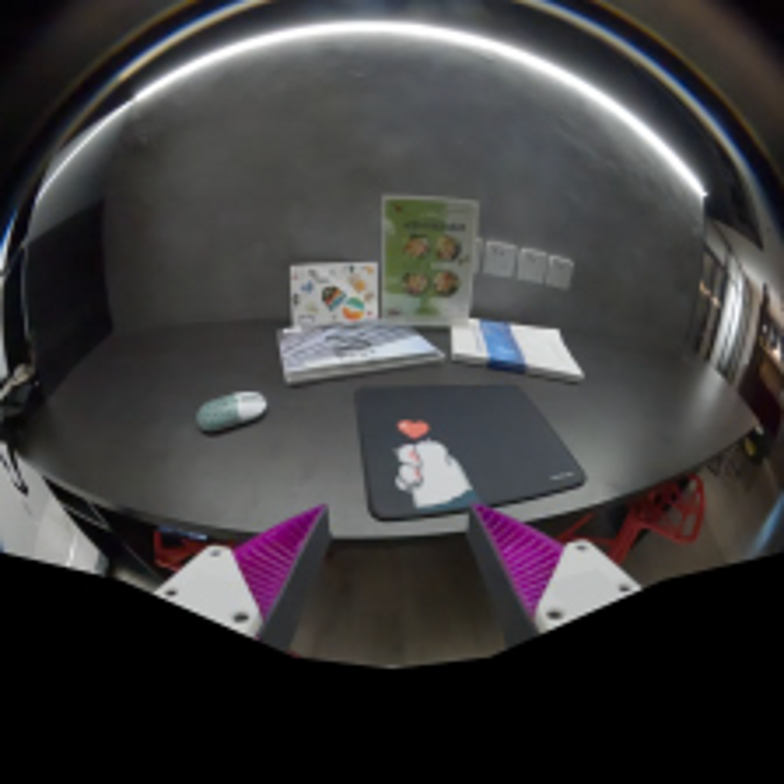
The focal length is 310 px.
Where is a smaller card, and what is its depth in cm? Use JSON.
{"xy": [330, 292], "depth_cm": 69.2}
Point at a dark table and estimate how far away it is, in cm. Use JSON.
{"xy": [141, 393], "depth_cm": 42.8}
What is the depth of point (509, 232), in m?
0.685
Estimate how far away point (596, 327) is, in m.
0.856
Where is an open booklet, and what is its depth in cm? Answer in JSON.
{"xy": [355, 348], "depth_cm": 59.9}
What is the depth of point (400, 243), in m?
0.617
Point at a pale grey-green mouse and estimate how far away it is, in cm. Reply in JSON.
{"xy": [232, 411], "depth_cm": 38.2}
